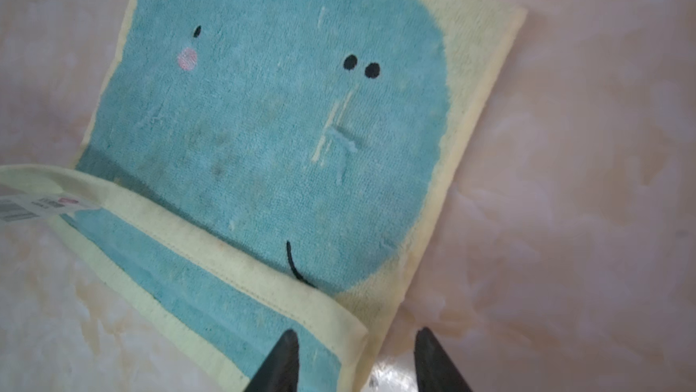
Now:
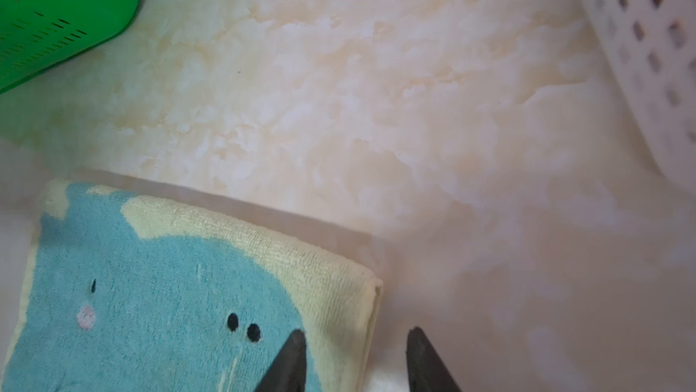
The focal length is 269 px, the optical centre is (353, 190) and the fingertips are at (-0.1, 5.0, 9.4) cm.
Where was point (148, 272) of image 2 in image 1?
[261, 17]
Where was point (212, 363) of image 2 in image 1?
[325, 94]
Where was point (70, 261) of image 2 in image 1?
[172, 8]
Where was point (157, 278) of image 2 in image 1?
[271, 23]
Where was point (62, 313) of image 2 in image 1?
[159, 56]
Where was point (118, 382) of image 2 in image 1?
[220, 112]
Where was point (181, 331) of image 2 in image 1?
[293, 69]
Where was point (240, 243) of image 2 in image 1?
out of view
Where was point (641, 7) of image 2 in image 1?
out of view
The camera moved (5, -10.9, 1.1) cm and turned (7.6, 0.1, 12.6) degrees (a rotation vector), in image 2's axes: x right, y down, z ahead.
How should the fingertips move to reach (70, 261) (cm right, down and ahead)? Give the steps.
In image 1: (172, 8)
Lens distortion: small, but non-square pixels can throw off triangulation
Estimated depth ≈ 18.4 cm
Right of the camera ≈ -19.5 cm
Down from the camera ≈ 4.6 cm
Offset = (right, down, depth) − fingertips = (-19.5, 4.6, 18.4) − (-0.1, 5.0, 9.4) = (-19.4, -0.4, 9.0) cm
Between the fingers? no
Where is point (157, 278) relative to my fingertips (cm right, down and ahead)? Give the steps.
In image 1: (271, 23)
Lens distortion: small
Without the rotation = (271, 23) rotated by (-7.6, -0.1, -12.6) degrees = (247, 89)
Parallax in y = 89 − 278 = -189 px
Pixels from centre = 89 − 190 = -101 px
Depth = (focal length × move down − pixels from centre × move ahead) / parallax = (269 × (-10.9) − (-101) × 1.1) / (-189) = (-2932.1 − (-111.1)) / (-189) = -2821 / (-189) = 14.9 cm
Right of the camera ≈ -10.9 cm
Down from the camera ≈ 4.6 cm
Offset = (right, down, depth) − fingertips = (-10.9, 4.6, 14.9) − (-0.1, 5.0, 9.4) = (-10.8, -0.4, 5.5) cm
Between the fingers? no
